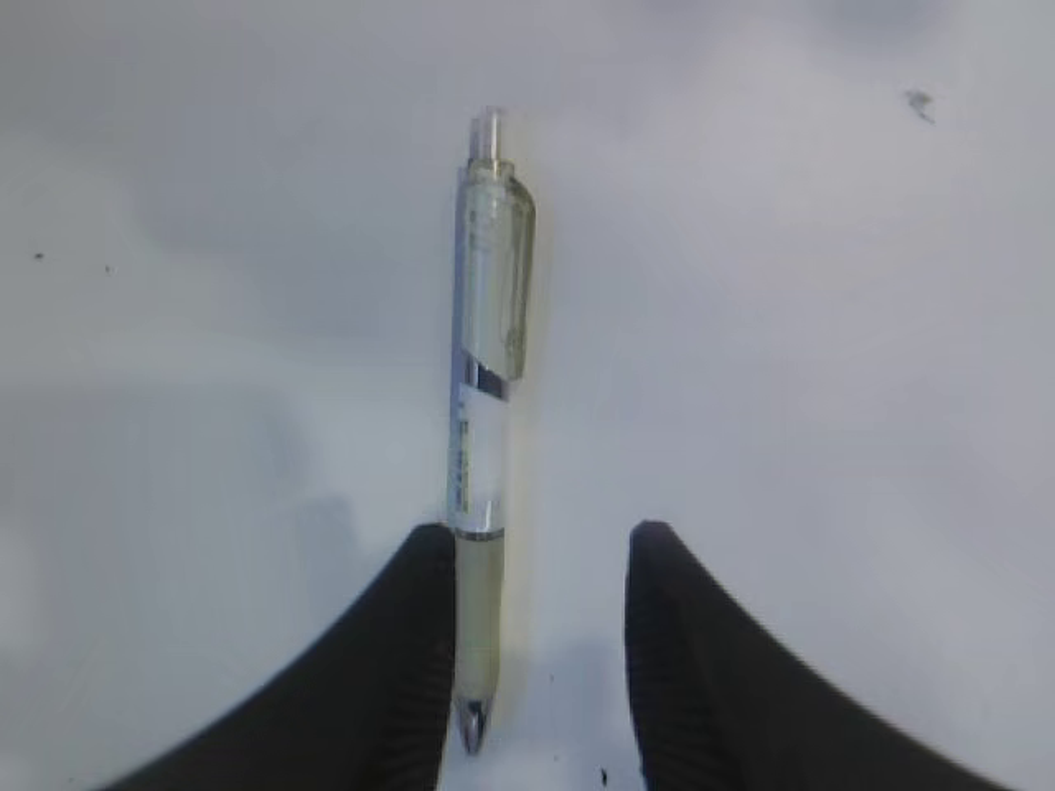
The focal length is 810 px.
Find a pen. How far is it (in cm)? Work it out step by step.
Location: (482, 430)
Edges: (478, 750), (498, 111)
Apparent span = √((498 - 478)² + (750 - 111)²) = 639 px
True span ≈ 14.9 cm
Distance = focal length · true span / apparent span = 810 · 14.9 / 639 = 18.9 cm
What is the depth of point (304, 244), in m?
0.185
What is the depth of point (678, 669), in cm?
8.8
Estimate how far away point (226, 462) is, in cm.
19.0
